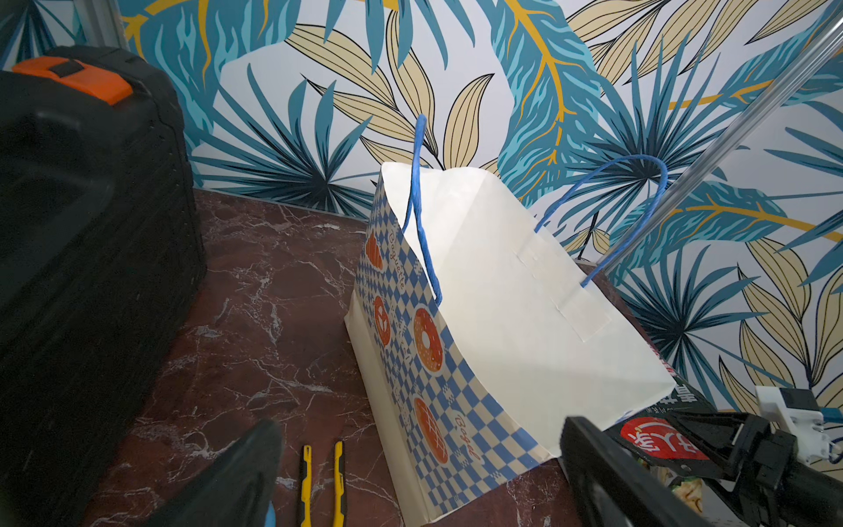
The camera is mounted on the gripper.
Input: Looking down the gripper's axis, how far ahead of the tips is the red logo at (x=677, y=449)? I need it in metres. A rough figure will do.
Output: 0.15
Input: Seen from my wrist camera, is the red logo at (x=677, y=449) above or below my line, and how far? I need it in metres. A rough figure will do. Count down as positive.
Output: +0.25
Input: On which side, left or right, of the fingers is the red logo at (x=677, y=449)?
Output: right
